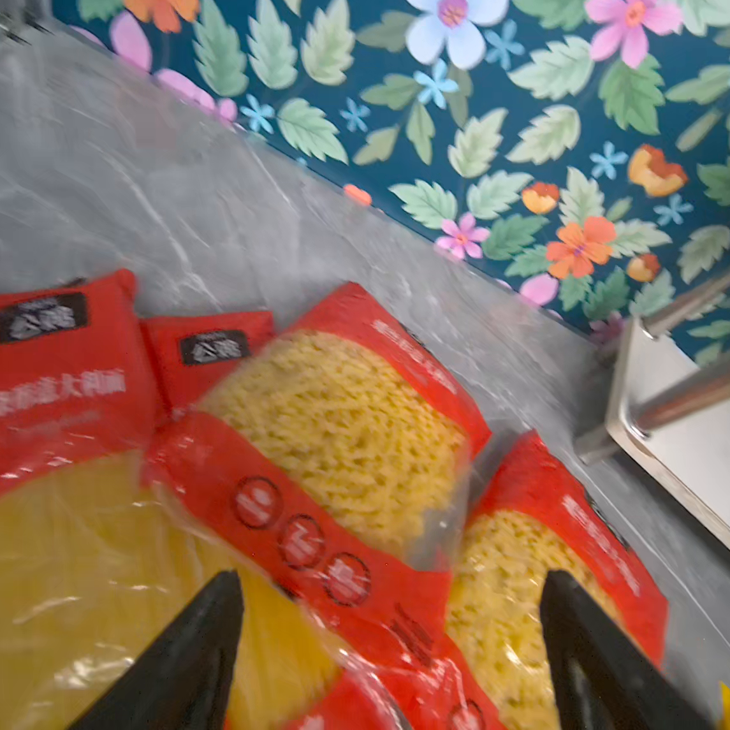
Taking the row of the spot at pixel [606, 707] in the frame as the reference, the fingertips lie above it.
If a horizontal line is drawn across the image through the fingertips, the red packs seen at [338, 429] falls above it.
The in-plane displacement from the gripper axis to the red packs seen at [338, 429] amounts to 3.0 cm to the left and 5.6 cm down.
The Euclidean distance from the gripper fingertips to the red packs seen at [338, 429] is 15.0 cm.
